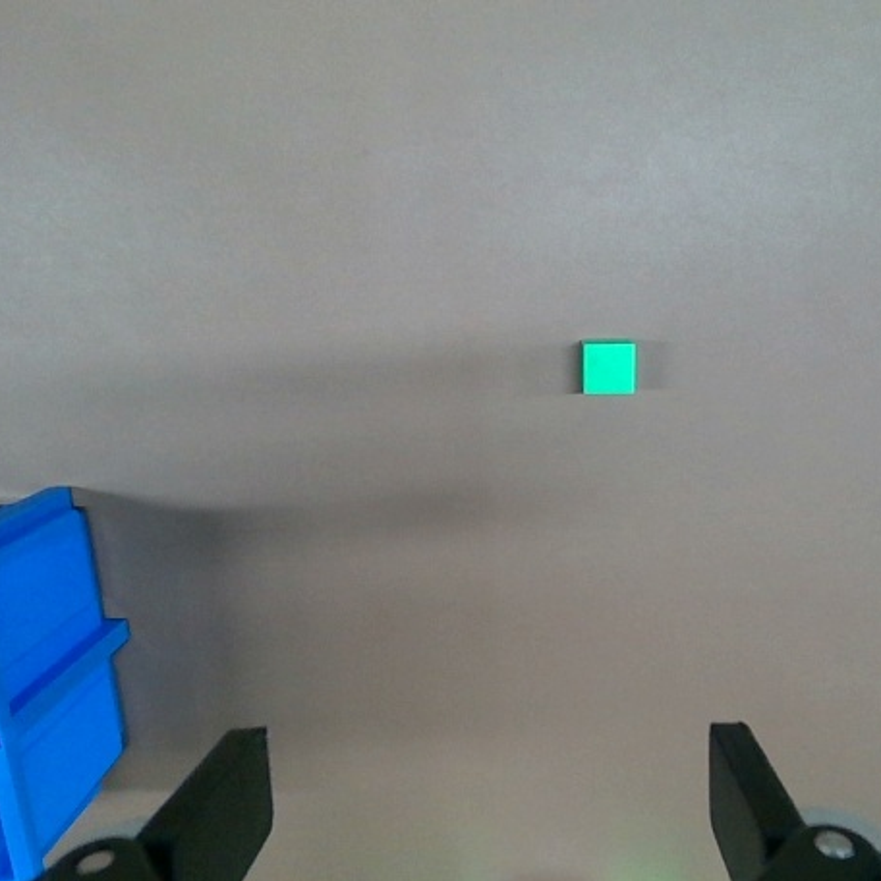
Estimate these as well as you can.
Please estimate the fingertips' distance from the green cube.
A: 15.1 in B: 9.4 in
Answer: A
